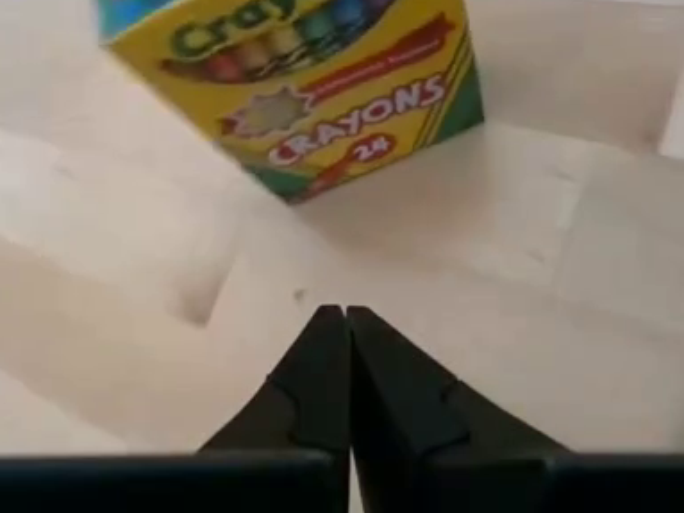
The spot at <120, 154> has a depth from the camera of nine inches.
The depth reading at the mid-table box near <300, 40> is five inches.
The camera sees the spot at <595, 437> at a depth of six inches.
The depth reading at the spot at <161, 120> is nine inches.
